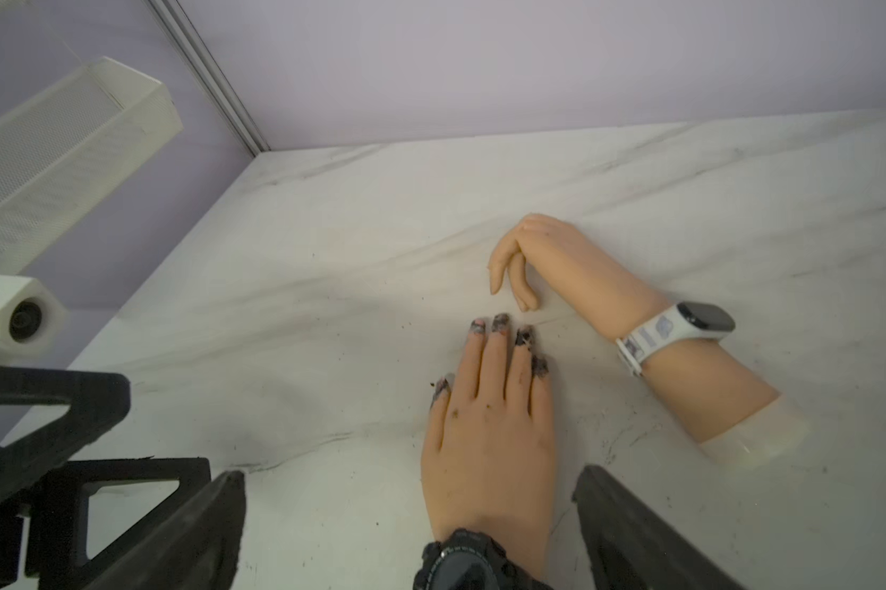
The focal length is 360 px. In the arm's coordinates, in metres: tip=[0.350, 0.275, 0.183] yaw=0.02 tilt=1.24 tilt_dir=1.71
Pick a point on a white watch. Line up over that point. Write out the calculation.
White watch: at (675, 332)
Where the gripper would land: (480, 557)
Offset right in the picture ≈ 0.118 m
Offset up in the picture ≈ 0.085 m
Picture right, in the arm's axes = (cos(yaw), sin(yaw)) = (cos(0.02), sin(0.02)) = (1.000, 0.020)
Picture up, in the arm's axes = (-sin(yaw), cos(yaw)) = (-0.020, 1.000)
Move = offset right × picture right + offset up × picture up = 0.118 × (1.000, 0.020) + 0.085 × (-0.020, 1.000) = (0.116, 0.087) m
Goal = tip + move = (0.350, 0.275) + (0.116, 0.087) = (0.466, 0.362) m
Distance to move = √(0.116² + 0.087²) = 0.145 m
Lined up to begin with (within 0.02 m)? 0.145 ≥ 0.02, so no
